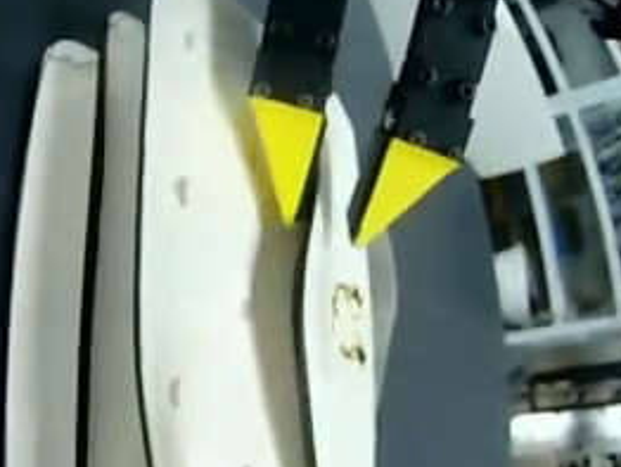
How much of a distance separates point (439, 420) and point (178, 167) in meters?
0.35

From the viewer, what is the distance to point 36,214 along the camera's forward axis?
0.14 m

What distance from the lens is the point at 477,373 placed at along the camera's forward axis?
0.52 m

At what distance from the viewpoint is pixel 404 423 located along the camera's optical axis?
0.33 m

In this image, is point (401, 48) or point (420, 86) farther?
point (401, 48)

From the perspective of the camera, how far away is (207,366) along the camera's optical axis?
4.51 inches

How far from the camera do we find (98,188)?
152 mm

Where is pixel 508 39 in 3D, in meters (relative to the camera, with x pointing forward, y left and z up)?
(0.473, -0.217, 0.203)

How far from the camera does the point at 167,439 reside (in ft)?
0.32

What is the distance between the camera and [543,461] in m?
3.33

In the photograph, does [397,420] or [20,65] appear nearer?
[20,65]

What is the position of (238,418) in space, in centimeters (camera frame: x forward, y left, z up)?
(11.9, 1.7, -4.6)

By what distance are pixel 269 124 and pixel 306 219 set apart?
0.04m

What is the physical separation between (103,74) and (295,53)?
0.08 metres

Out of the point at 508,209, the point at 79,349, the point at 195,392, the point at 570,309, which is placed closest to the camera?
the point at 195,392

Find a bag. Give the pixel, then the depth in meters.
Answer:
(205,316), 0.118 meters

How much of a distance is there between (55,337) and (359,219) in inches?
3.89

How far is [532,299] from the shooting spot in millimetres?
2452
